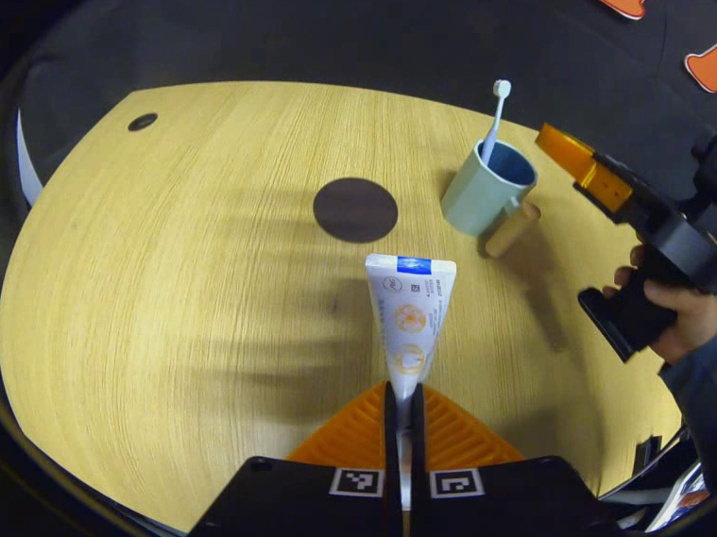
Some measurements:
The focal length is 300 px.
<question>Does the dark round coaster near [353, 203] measure under 4 cm across? Answer yes or no.</question>
<answer>no</answer>
<question>Measured from the light blue cup, is the white toothpaste tube up or down in the camera frame?</question>
<answer>down</answer>
<question>I'm trying to figure out the layout here. Is the dark round coaster near [353, 203] on the left or the right of the light blue cup in the photo?</question>
<answer>left</answer>
<question>What is the depth of the light blue cup relative to the white toothpaste tube, as seen from the camera: closer or farther?</question>
<answer>farther</answer>
<question>In the image, is the white toothpaste tube up or down from the dark round coaster near [353, 203]?</question>
<answer>down</answer>
<question>which direction in depth does the dark round coaster near [353, 203] travel to get to the white toothpaste tube: farther from the camera or closer to it?</question>
<answer>closer</answer>
